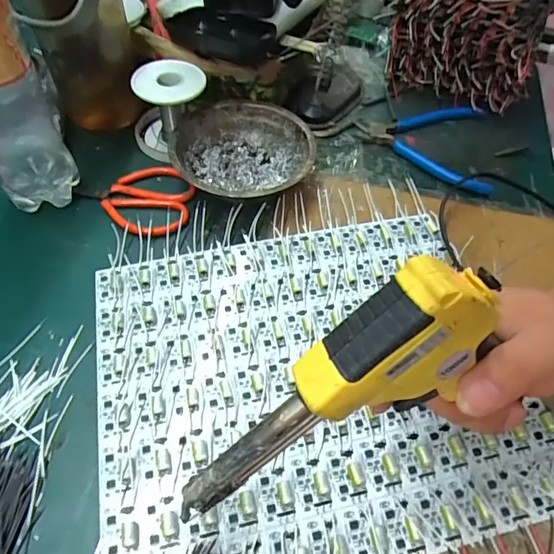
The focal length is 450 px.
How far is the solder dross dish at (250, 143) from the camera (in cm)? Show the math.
Edge pixels: (167, 149), (316, 149)
Physical size across the view ≈ 13.9 cm
Apparent size = 316 − 167 = 149 px
Distance from the camera = focal length × physical size ÷ apparent size = 450 × 13.9 ÷ 149 = 42.0 cm
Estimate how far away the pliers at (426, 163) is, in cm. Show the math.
Edge pixels: (368, 126), (492, 191)
Physical size across the view ≈ 14.4 cm
Apparent size = √((492 − 368)² + (191 − 126)²) = 140 px
Distance from the camera = focal length × physical size ÷ apparent size = 450 × 14.4 ÷ 140 = 46.3 cm
